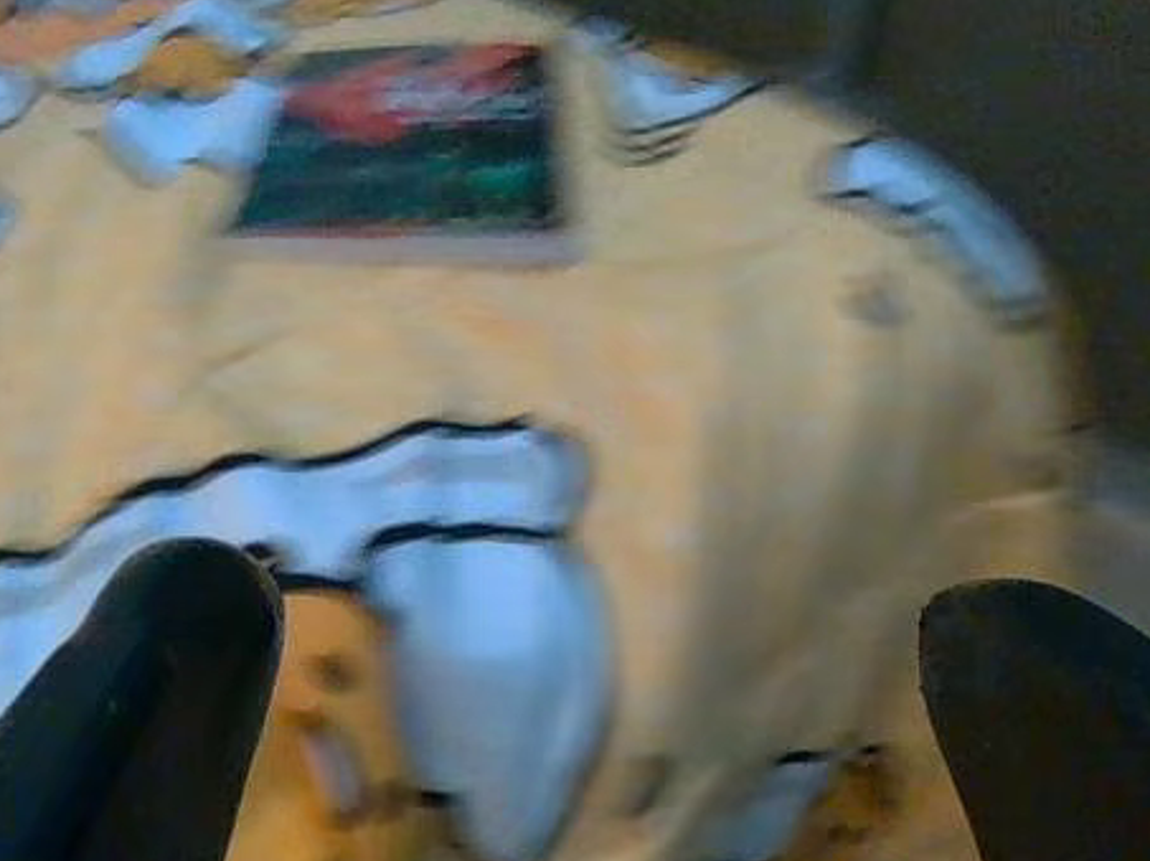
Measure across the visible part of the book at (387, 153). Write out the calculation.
Actual span ≈ 13.2 cm
Opposite edges: (265, 153), (554, 153)
Apparent span = 554 − 265 = 289 px
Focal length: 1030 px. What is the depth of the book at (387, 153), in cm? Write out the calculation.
Depth = focal length × actual span / apparent span = 1030 × 13.2 / 289 = 47.0 cm
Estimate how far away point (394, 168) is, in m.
0.459
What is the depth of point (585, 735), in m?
0.335
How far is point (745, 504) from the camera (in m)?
0.383
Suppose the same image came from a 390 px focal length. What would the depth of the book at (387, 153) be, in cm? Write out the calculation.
Depth = focal length × actual span / apparent span = 390 × 13.2 / 289 = 17.8 cm
